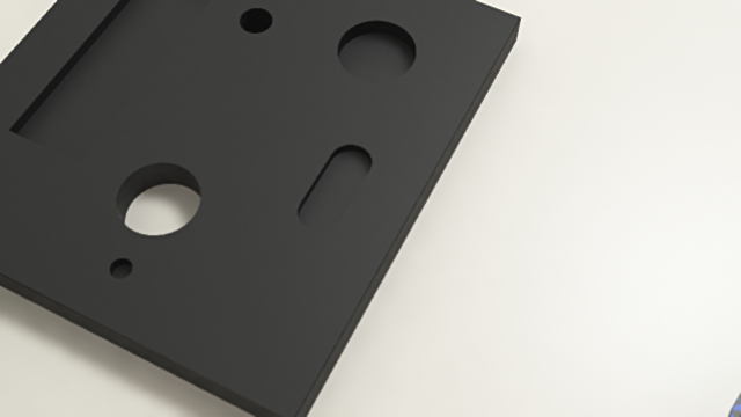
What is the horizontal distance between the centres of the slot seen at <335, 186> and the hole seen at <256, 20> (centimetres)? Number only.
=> 8.4
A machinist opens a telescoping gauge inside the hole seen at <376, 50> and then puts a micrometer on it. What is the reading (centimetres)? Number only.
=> 3.1
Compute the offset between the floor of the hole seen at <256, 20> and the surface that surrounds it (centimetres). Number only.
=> 1.1
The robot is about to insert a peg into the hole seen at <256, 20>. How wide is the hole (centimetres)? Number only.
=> 1.3
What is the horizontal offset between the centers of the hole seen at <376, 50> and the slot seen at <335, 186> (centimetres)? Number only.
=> 6.4
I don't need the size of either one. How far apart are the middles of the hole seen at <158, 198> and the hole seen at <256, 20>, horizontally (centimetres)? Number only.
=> 8.7
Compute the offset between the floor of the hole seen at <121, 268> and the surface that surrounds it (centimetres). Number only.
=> 0.5
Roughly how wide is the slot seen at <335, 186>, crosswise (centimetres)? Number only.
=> 1.6
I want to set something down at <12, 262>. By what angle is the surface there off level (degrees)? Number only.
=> 0
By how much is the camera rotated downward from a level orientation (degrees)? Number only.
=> 60
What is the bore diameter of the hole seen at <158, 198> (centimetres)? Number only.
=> 3.0
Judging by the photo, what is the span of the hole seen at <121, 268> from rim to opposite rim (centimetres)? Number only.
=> 0.8
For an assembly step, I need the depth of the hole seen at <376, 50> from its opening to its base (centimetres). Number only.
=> 0.8
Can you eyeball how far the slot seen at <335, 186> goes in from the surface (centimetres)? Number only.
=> 0.4
